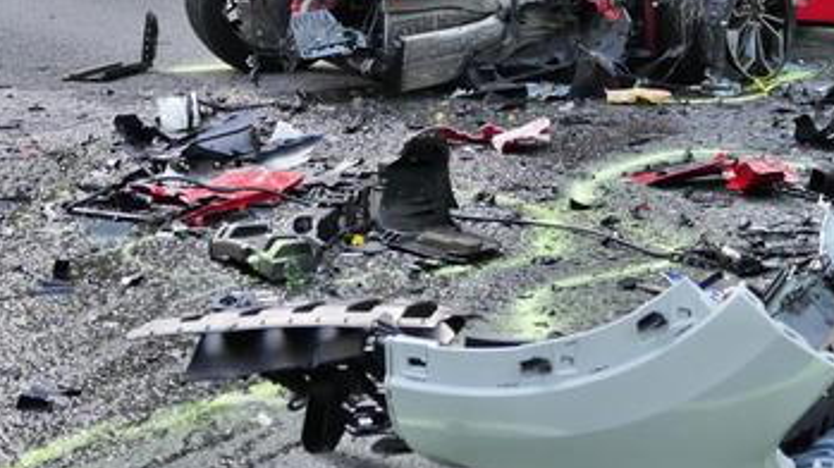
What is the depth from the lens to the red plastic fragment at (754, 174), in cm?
444.1
